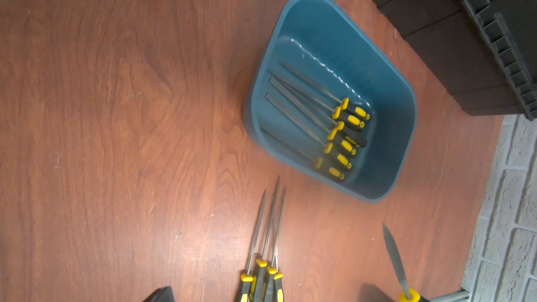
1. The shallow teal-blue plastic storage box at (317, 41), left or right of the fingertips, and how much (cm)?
Around 6.3 cm right.
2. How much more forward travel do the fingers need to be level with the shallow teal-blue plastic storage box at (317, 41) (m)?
0.241 m along the approach axis.
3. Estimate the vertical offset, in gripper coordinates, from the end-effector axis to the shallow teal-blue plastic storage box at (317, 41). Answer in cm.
Go 11.7 cm up.
